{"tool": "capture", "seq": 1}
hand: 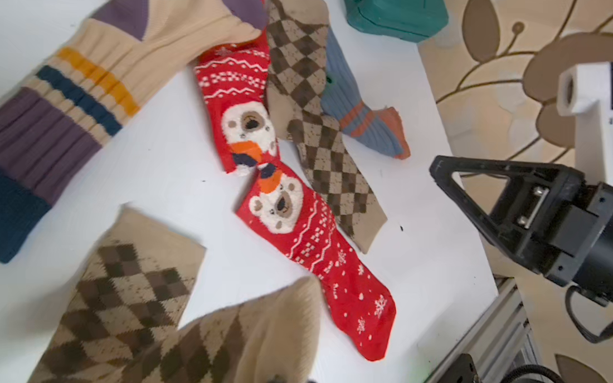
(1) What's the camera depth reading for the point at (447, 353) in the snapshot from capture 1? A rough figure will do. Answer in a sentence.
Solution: The depth is 506 mm.
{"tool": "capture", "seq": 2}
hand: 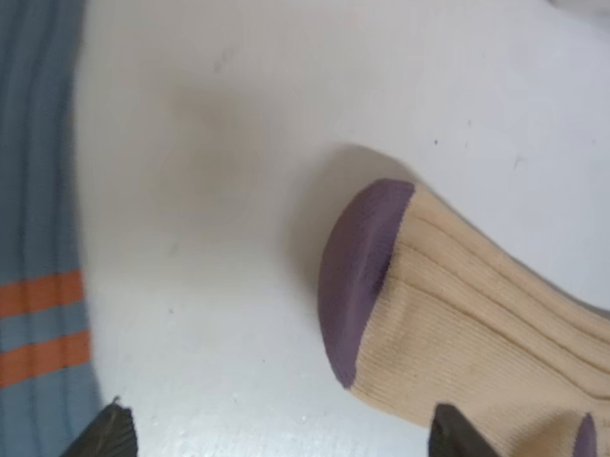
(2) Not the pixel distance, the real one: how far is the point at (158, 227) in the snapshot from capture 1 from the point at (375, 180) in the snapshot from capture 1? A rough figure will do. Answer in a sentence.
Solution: It comes to 284 mm.
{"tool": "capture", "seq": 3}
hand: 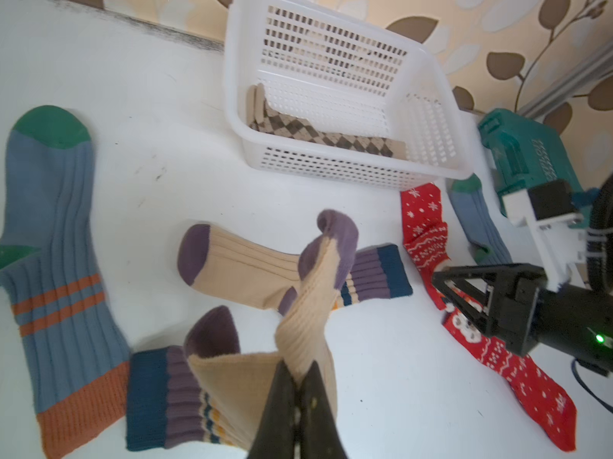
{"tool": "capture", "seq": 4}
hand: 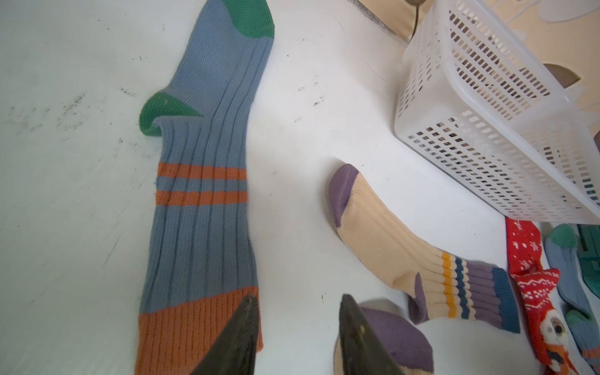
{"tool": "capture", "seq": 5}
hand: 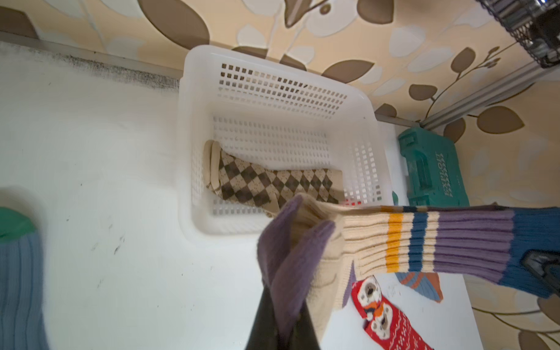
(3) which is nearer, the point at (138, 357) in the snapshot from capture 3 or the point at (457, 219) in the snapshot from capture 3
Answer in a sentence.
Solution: The point at (138, 357) in the snapshot from capture 3 is closer.
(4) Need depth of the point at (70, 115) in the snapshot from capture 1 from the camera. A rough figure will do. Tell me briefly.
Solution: Approximately 264 mm.
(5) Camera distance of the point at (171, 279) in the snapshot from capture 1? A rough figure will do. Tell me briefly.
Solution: 291 mm, roughly.
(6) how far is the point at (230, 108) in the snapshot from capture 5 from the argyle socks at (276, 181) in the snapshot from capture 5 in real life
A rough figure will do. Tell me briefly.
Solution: roughly 154 mm
